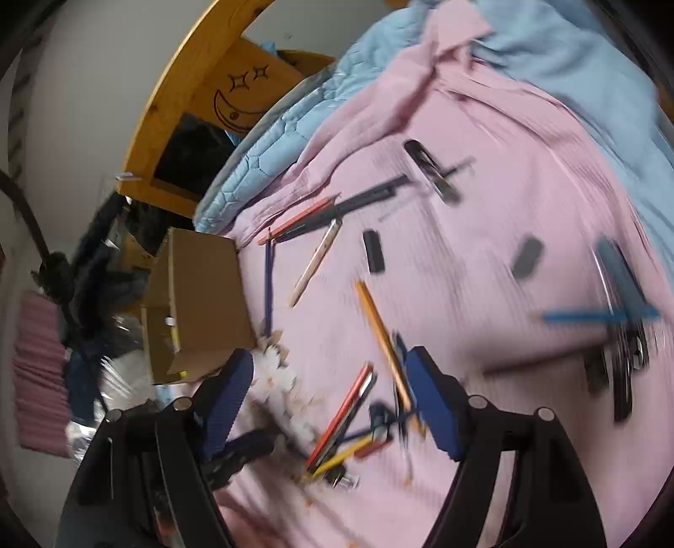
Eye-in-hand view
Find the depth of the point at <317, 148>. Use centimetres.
25.8cm
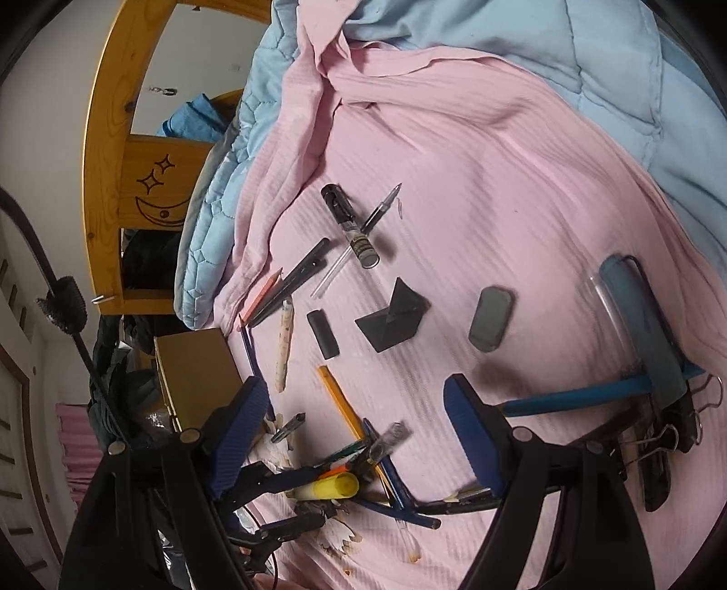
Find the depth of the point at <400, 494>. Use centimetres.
16.0cm
